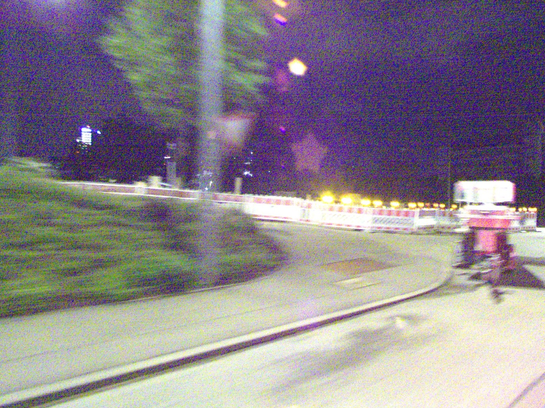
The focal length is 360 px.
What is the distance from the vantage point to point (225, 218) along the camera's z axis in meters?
9.94

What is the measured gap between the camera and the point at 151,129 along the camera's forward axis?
188 feet

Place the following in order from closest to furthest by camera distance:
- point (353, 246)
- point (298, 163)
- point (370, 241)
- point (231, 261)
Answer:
point (231, 261), point (353, 246), point (370, 241), point (298, 163)

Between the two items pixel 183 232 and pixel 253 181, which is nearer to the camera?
pixel 183 232

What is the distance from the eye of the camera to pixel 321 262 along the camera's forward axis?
8500 mm

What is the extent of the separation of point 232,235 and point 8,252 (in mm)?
4616

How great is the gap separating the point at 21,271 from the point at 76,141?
80.3 metres

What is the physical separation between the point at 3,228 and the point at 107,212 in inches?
83.3

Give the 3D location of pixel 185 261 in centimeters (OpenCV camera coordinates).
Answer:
(-162, 103, 686)

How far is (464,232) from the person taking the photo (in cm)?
760

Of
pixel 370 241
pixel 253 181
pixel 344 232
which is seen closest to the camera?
pixel 370 241

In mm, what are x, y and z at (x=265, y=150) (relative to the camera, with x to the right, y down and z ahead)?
(-780, -5882, 41538)

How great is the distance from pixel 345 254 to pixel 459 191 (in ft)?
11.0

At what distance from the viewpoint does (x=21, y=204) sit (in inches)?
306

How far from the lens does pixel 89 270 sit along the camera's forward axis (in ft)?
20.8

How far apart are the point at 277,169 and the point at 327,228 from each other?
68.2 feet

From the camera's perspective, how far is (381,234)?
14.3 meters

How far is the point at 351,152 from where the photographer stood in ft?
149

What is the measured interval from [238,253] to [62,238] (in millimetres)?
3375

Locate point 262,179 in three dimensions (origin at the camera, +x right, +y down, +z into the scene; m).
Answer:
(-0.90, -2.19, 34.03)

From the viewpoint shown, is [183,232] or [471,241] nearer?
[471,241]

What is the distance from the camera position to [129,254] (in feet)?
22.8

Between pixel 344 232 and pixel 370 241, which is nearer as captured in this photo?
pixel 370 241
